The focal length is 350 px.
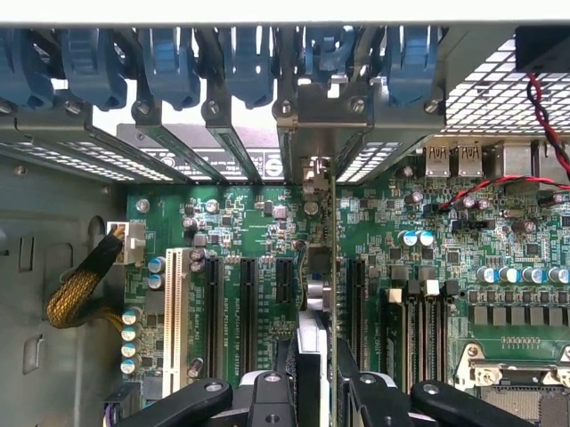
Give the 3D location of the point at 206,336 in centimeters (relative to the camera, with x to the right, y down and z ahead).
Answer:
(-4.5, 6.9, 20.1)

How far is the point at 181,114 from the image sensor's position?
3.99 inches

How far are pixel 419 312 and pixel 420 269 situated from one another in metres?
0.024

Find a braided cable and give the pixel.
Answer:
[80,288]

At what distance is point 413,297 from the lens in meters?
0.188

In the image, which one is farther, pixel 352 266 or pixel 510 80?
pixel 352 266

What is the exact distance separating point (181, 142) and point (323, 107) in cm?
5.3

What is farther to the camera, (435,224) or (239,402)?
(435,224)

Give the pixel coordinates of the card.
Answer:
(318,266)

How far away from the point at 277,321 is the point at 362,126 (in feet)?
0.456

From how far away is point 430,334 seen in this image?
0.198 metres

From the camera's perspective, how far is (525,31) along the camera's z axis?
0.078 meters

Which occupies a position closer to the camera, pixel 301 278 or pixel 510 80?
pixel 510 80

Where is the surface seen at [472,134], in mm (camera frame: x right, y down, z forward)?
(93, -41, 172)

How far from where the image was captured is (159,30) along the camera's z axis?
84mm

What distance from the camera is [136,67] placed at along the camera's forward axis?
9.6 cm

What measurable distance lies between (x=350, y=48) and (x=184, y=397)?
9.7cm

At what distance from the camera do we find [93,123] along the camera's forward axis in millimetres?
103

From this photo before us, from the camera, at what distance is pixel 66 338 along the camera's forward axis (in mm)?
167
